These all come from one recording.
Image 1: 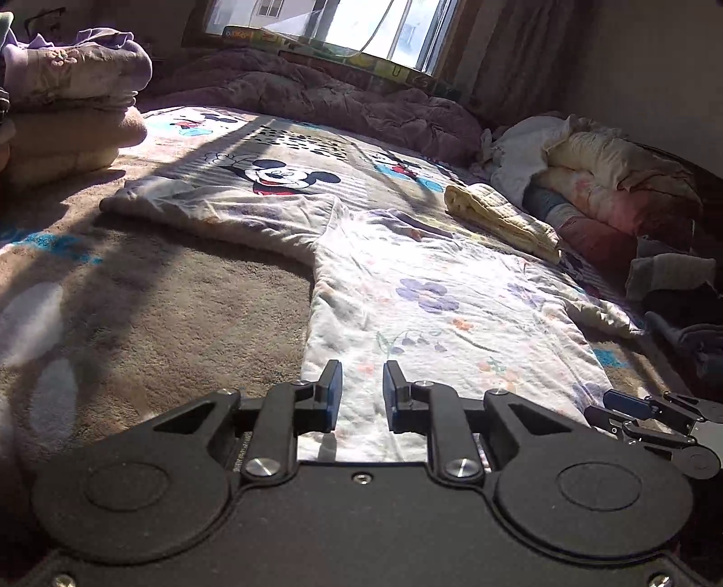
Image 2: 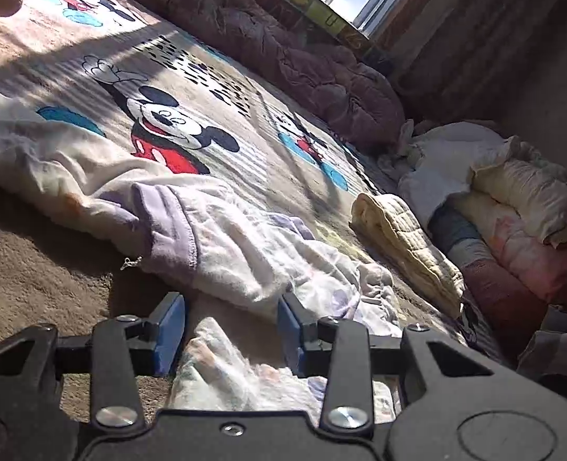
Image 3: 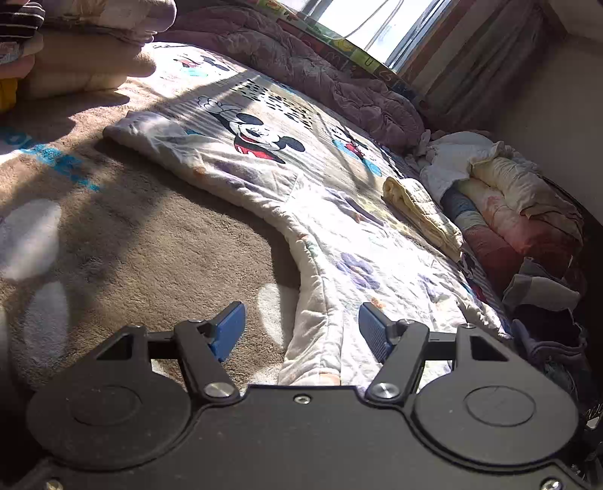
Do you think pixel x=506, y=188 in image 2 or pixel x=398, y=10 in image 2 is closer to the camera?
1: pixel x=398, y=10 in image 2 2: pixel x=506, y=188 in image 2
2

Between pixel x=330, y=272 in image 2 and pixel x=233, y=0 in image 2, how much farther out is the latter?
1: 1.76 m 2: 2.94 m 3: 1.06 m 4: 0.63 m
3

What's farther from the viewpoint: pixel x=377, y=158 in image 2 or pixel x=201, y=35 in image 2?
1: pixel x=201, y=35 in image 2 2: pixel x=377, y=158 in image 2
2

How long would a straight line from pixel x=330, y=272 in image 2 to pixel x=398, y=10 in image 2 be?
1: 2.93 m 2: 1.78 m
2

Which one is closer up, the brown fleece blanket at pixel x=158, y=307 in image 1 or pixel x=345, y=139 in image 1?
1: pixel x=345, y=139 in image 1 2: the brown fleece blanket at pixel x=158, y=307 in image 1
2

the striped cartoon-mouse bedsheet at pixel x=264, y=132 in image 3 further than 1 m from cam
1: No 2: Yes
1

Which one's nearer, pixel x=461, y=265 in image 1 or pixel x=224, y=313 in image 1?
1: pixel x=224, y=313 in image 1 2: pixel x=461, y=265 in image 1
1

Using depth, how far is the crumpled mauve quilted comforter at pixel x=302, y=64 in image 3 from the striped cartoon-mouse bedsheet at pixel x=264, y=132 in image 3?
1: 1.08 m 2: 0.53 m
1

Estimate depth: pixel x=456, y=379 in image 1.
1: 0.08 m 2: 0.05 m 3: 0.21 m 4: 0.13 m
3

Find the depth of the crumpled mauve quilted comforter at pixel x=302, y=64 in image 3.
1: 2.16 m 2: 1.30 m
2

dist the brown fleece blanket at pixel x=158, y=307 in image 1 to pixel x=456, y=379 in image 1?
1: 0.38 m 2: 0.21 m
2

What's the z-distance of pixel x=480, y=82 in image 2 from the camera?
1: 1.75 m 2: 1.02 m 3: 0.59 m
1

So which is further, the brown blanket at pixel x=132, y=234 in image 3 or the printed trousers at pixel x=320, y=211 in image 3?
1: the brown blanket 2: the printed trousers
2

